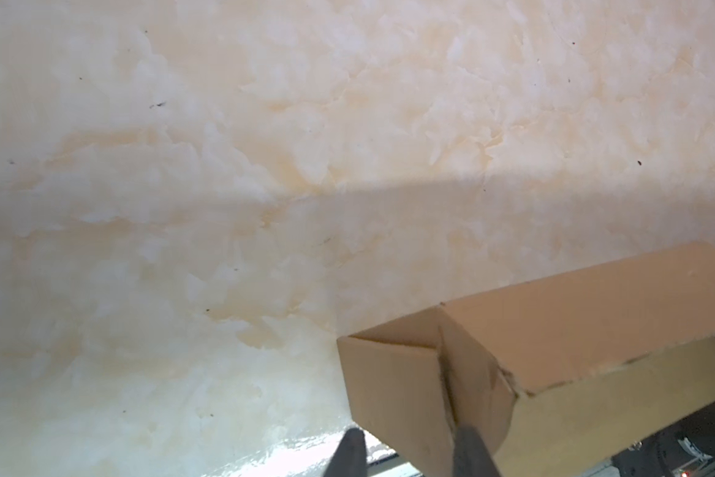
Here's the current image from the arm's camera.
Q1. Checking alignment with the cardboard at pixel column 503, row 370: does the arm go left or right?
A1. right

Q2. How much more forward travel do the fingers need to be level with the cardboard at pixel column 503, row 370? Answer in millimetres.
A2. 26 millimeters

